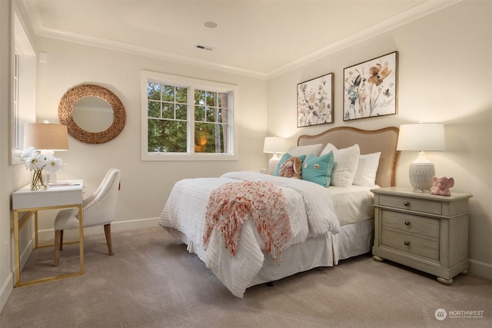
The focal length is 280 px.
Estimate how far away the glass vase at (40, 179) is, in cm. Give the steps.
Endpoints: (38, 168), (38, 189)
Real size ≈ 18.2 cm
Size in the image = 189 - 168 = 21 px
Depth = focal length × real size / size in the image = 280 × 18.2 / 21 = 242.7 cm
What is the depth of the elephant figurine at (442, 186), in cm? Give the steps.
Endpoints: (431, 184), (454, 184)
Real size ≈ 19.2 cm
Size in the image = 454 - 431 = 23 px
Depth = focal length × real size / size in the image = 280 × 19.2 / 23 = 233.7 cm
